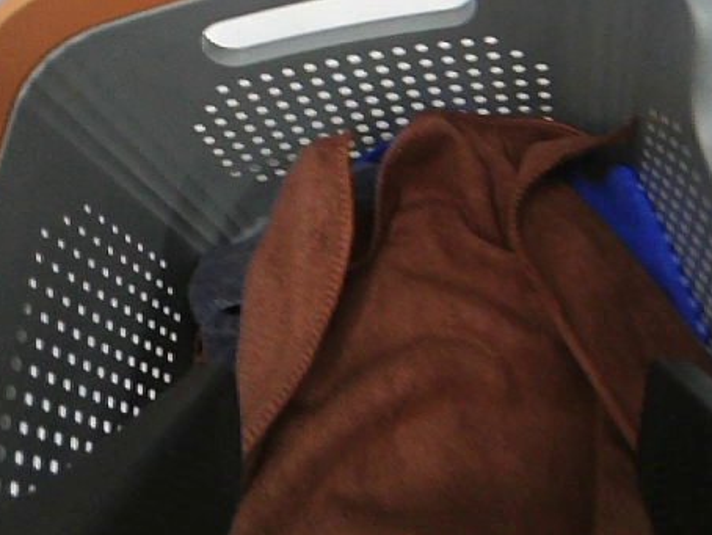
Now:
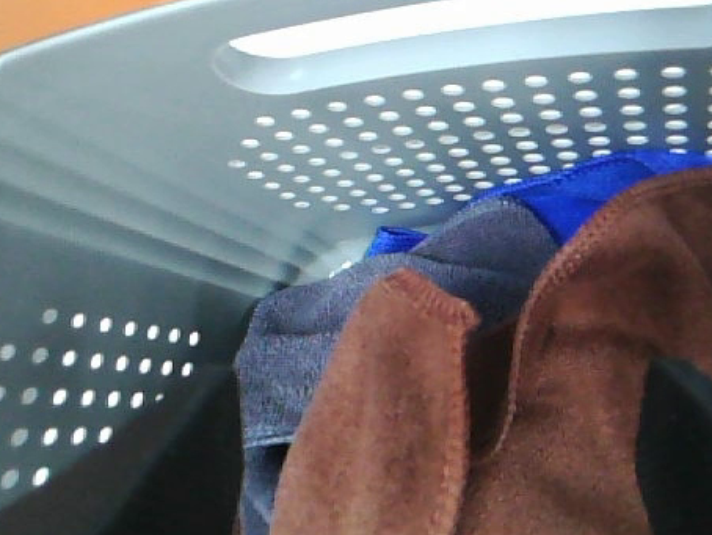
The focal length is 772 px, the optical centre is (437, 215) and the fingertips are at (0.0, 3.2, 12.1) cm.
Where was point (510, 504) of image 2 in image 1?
[381, 282]
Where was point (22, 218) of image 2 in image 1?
[78, 143]
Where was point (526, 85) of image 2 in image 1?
[371, 58]
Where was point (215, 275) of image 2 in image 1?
[176, 225]
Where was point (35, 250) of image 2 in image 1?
[81, 164]
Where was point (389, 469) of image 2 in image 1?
[312, 235]
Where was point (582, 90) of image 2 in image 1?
[401, 61]
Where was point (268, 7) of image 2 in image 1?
[236, 2]
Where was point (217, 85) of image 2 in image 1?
[198, 58]
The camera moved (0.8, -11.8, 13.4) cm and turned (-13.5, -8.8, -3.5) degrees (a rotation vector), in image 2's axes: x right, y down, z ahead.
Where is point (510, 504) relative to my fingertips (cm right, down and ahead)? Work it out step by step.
Match in image 1: (381, 282)
Lens distortion: small
Corrected for the turn = (381, 282) rotated by (13.5, 8.8, 3.5) degrees = (502, 99)
Disparity in y = 99 - 504 = -405 px
Pixels from centre = 99 - 215 = -116 px
Depth = (focal length * move down - pixels from centre * move ahead) / disparity = (772 * (-11.8) - (-116) * 13.4) / (-405) = (-9109.6 - (-1554.4)) / (-405) = -7555.2 / (-405) = 18.7 cm
Right of the camera = (x - centre x) * depth / focal length = (510 - 437) * 18.7 / 772 = 1.8 cm
Down from the camera = (y - centre y) * depth / focal length = (504 - 215) * 18.7 / 772 = 7.0 cm
From the fingertips = (right, down, depth) - fingertips = (1.8, 7.0, 18.7) - (0.0, 3.2, 12.1) = (1.8, 3.8, 6.6) cm
Would closing now pinch that exact spot? no
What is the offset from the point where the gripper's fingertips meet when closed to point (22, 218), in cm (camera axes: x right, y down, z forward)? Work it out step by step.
Match in image 1: (78, 143)
Lens distortion: small
Corrected for the turn = (78, 143) rotated by (13.5, 8.8, 3.5) degrees = (210, -57)
Disparity in y = -57 - 218 = -275 px
Pixels from centre = -57 - 215 = -272 px
Depth = (focal length * move down - pixels from centre * move ahead) / disparity = (772 * (-11.8) - (-272) * 13.4) / (-275) = (-9109.6 - (-3644.8)) / (-275) = -5464.8 / (-275) = 19.9 cm
Right of the camera = (x - centre x) * depth / focal length = (22 - 437) * 19.9 / 772 = -10.7 cm
Down from the camera = (y - centre y) * depth / focal length = (218 - 215) * 19.9 / 772 = 0.1 cm
From the fingertips = (right, down, depth) - fingertips = (-10.7, 0.1, 19.9) - (0.0, 3.2, 12.1) = (-10.7, -3.1, 7.8) cm
Would closing now pinch that exact spot? no
